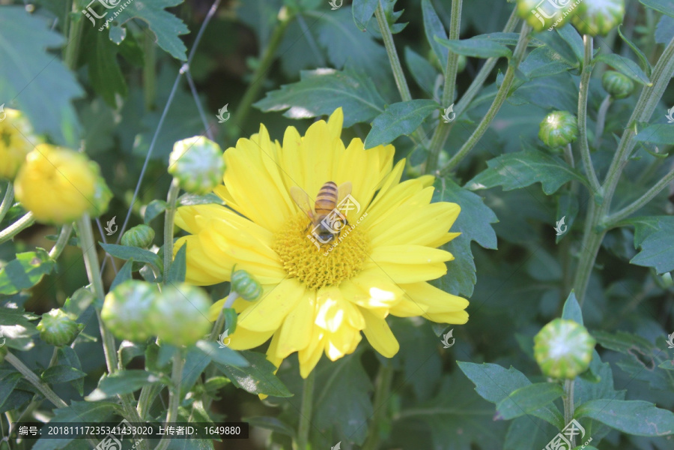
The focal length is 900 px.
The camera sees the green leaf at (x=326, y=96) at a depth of 20 cm.
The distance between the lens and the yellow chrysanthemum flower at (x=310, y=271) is 18 cm.
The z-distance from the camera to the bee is 18 cm.
